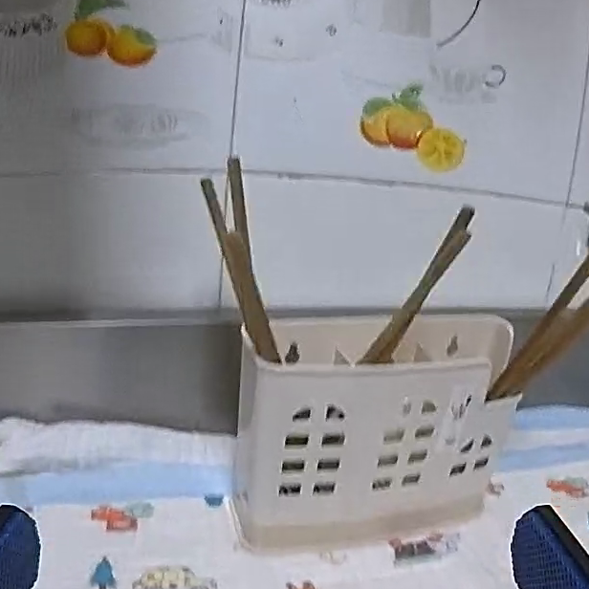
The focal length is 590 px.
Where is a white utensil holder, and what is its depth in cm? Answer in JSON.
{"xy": [352, 452], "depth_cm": 35.6}
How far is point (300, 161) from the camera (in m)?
0.436
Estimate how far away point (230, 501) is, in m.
0.421
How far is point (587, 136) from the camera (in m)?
0.489
